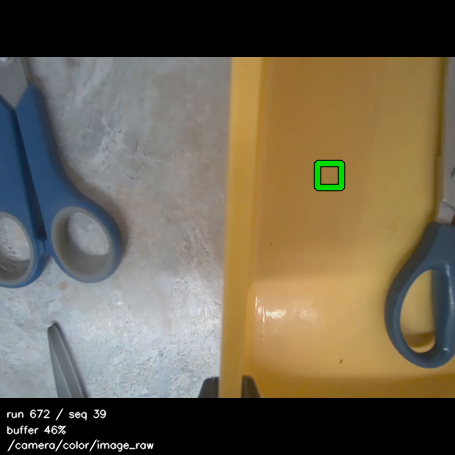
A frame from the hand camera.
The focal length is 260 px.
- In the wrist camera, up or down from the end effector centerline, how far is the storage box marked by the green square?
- 0.056m up.
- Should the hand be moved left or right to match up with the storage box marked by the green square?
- Right.
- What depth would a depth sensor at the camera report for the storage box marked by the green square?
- Approx. 0.120m.
